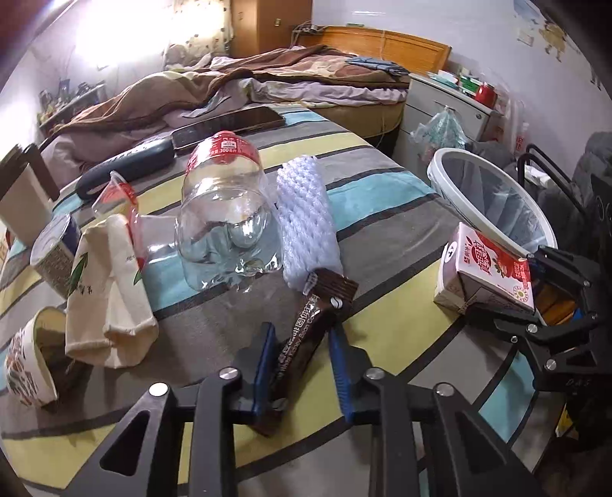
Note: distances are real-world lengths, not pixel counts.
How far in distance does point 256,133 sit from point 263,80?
0.643m

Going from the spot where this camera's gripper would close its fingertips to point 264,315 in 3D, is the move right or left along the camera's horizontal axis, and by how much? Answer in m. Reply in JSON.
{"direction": "left", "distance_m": 0.023}

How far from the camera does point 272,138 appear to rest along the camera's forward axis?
25.8 cm

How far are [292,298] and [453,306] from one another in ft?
0.354

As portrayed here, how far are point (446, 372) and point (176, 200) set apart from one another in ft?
0.828

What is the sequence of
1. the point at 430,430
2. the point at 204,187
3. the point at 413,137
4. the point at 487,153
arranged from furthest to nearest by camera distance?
1. the point at 413,137
2. the point at 487,153
3. the point at 204,187
4. the point at 430,430

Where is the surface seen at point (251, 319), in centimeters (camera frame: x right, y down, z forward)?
(-3.0, 3.0, 13.2)

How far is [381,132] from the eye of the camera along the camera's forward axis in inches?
35.03

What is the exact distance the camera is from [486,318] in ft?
0.376

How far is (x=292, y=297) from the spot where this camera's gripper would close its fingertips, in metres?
0.021

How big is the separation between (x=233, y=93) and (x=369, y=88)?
586 mm

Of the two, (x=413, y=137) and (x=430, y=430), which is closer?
(x=430, y=430)

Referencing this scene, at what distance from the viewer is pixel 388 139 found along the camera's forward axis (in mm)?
983

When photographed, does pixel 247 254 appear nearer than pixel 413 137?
Yes

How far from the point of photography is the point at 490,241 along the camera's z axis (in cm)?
13.4

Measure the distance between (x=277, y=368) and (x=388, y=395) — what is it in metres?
0.058

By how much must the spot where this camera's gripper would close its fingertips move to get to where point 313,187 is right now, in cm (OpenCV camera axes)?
(0.7, -8.9, 2.1)

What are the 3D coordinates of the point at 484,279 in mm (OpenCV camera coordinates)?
(111, 7, 113)

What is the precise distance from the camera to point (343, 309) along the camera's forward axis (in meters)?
0.118

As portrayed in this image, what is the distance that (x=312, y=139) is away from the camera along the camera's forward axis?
0.259 meters

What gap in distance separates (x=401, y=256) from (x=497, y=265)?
74 mm

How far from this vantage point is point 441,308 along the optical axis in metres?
0.139

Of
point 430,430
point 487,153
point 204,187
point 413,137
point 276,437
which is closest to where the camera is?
point 430,430

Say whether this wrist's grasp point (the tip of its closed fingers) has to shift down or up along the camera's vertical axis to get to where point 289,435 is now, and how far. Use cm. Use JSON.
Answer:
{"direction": "down", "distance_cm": 4.8}

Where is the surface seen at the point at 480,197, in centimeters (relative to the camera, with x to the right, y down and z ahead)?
(33.4, -13.4, 33.9)

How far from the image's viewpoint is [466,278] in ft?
0.385

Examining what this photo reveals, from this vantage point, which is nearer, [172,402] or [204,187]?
[172,402]
